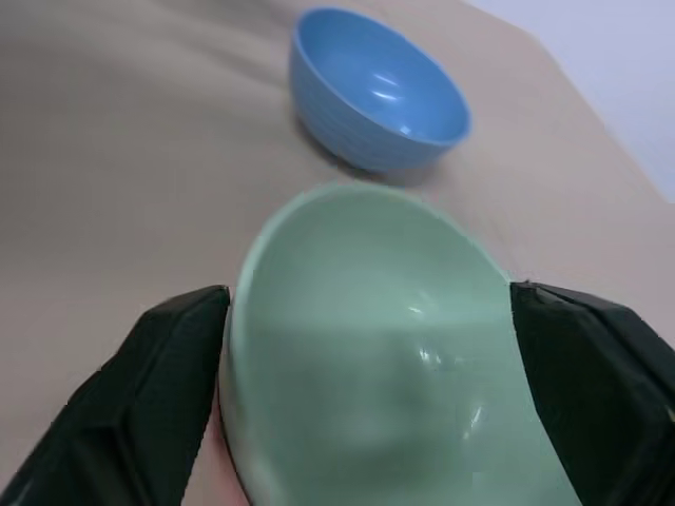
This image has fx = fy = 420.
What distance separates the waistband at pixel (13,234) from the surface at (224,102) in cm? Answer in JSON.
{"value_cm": null}
